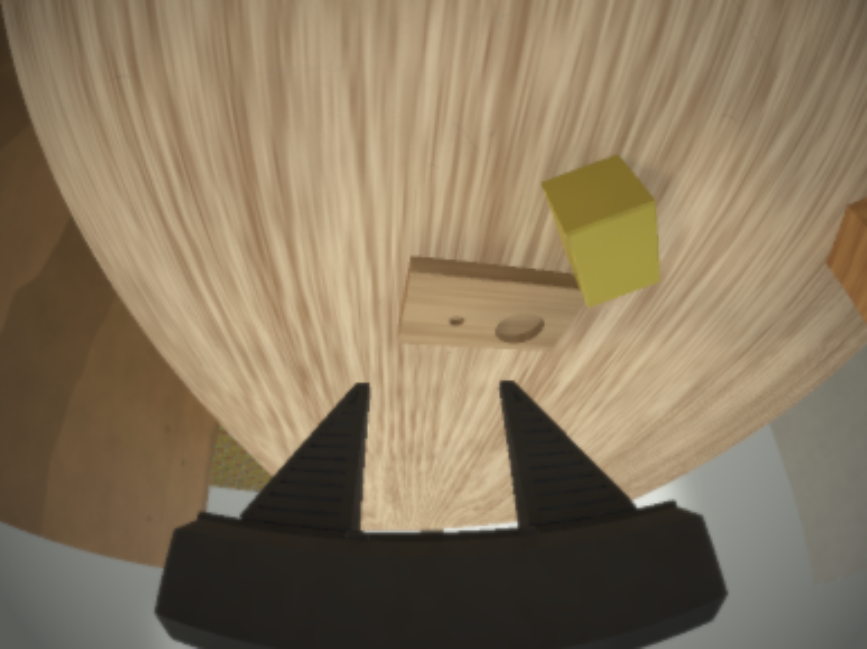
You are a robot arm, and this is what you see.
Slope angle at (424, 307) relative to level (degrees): 0 deg
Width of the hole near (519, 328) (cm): 2.2 cm
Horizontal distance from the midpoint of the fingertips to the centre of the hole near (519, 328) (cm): 4.8 cm
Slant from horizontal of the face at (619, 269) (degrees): 0 deg
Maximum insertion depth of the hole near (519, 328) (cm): 0.5 cm
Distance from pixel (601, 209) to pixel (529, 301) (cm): 5.8 cm
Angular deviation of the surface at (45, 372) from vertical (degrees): 0 deg
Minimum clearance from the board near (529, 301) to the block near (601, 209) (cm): 1.0 cm
